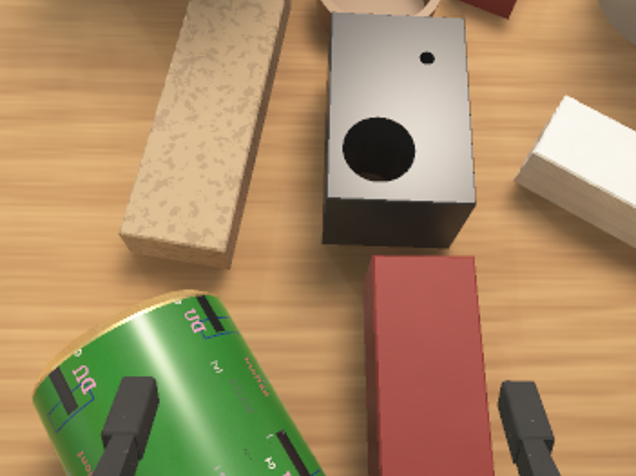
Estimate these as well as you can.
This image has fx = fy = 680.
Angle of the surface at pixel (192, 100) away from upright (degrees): 90
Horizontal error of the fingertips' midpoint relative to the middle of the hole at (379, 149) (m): 0.093
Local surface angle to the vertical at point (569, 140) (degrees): 90
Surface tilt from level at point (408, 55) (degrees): 0
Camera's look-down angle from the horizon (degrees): 70
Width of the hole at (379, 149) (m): 0.026
